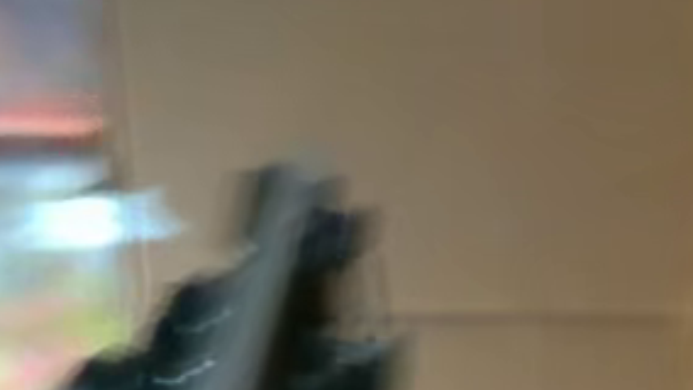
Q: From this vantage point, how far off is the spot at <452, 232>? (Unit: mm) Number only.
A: 800
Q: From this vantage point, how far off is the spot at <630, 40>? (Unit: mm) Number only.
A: 719
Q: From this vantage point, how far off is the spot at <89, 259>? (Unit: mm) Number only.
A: 857
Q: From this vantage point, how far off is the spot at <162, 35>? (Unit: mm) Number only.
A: 785
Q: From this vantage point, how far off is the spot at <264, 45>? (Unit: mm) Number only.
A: 774
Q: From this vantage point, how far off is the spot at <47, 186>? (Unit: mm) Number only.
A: 842
